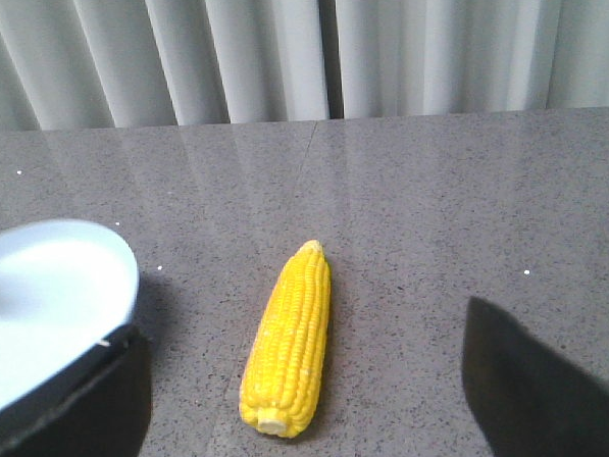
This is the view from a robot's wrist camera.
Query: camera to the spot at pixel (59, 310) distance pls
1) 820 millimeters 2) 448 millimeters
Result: 2
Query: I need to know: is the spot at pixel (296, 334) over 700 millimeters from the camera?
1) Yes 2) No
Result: 2
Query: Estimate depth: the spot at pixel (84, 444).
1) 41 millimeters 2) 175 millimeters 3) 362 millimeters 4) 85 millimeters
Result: 4
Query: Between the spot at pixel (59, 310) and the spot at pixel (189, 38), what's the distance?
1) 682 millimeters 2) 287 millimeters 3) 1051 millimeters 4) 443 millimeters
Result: 4
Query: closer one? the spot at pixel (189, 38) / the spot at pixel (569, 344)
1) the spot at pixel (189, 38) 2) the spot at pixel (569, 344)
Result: 2
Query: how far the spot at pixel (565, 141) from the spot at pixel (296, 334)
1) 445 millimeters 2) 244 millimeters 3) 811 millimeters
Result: 1
